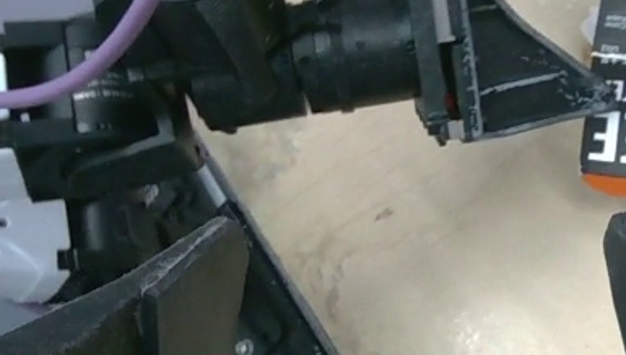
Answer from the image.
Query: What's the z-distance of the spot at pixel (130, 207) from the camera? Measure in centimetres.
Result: 49.8 centimetres
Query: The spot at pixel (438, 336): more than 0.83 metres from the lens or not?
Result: Nope
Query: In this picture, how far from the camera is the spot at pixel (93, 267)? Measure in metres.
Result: 0.461 metres
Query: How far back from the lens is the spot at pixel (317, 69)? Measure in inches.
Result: 12.9 inches
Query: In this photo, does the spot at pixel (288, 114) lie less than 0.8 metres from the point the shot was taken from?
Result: Yep
